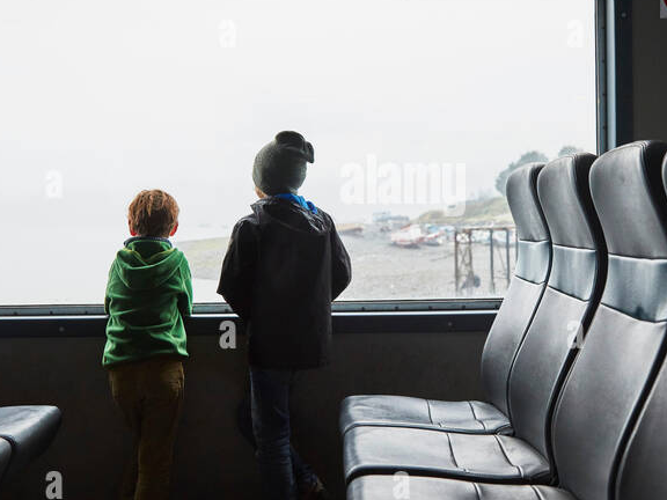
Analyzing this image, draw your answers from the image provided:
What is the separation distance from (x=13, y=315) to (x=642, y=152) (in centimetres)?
274

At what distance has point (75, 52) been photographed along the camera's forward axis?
150 inches

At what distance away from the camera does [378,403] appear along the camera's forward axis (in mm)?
3179

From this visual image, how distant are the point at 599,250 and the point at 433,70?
1714 mm

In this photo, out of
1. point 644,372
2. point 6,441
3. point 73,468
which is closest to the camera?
point 644,372

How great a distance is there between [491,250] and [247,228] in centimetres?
116

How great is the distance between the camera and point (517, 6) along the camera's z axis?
3.81m

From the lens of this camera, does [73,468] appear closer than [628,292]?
No

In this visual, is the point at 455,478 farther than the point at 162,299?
No

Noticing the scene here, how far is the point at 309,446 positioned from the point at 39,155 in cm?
162

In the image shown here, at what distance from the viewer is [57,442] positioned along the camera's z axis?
362cm

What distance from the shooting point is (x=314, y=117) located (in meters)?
3.80

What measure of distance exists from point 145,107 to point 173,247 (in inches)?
30.2

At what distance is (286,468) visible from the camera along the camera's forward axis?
3253 mm

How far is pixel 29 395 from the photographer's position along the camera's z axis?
3.64m

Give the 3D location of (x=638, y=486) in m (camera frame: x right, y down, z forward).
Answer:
(0.57, 0.44, 1.64)

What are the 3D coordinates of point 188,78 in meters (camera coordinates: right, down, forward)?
(-0.60, -0.72, 3.80)

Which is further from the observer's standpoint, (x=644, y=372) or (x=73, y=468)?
(x=73, y=468)

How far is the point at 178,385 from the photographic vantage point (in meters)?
3.25

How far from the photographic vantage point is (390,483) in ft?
7.32

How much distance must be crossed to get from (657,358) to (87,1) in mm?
2901

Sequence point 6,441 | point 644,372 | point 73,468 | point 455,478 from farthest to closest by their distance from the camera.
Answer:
point 73,468 → point 6,441 → point 455,478 → point 644,372

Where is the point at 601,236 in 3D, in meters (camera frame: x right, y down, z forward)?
(0.70, -0.03, 2.31)
